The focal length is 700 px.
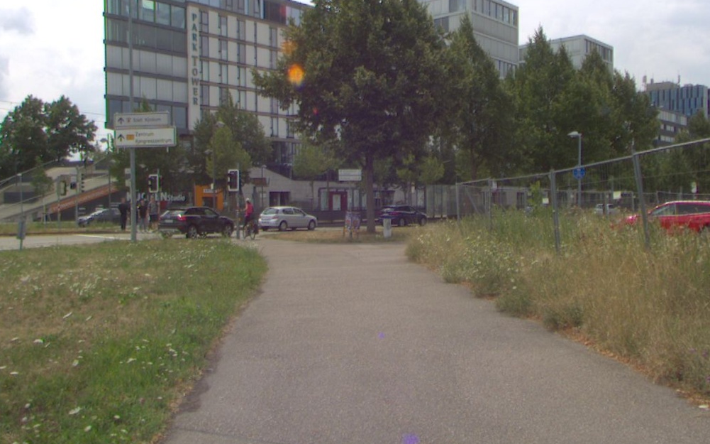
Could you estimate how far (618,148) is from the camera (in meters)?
54.2

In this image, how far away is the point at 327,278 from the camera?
14.1 m

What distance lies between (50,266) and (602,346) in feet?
41.7

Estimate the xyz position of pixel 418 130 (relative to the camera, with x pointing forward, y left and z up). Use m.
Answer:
(30.98, -2.82, 3.90)

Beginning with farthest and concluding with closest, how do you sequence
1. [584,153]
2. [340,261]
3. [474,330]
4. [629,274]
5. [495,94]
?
[584,153] > [495,94] > [340,261] > [474,330] > [629,274]

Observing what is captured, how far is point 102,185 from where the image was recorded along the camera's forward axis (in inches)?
3011

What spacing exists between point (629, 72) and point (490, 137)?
20264mm

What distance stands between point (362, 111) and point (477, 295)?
68.0 feet

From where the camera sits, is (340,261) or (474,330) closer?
(474,330)

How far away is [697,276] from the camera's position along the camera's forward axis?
22.5ft

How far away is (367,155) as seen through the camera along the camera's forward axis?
32474 mm

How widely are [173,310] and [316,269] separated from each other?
7.65 metres

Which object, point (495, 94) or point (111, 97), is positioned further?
point (111, 97)

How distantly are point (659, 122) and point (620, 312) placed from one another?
5167 cm

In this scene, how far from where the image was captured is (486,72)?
42119 millimetres

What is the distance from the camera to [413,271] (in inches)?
597

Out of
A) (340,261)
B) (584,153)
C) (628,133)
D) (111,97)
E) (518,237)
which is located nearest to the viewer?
(518,237)

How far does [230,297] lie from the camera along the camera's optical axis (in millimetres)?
10348

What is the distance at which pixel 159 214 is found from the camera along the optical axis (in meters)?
38.7

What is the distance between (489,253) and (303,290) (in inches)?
130

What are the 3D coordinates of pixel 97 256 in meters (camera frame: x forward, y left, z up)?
(18.84, 7.01, -0.88)

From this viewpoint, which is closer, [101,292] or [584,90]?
[101,292]

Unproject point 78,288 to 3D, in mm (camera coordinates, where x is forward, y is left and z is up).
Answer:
(10977, 4388, -1020)
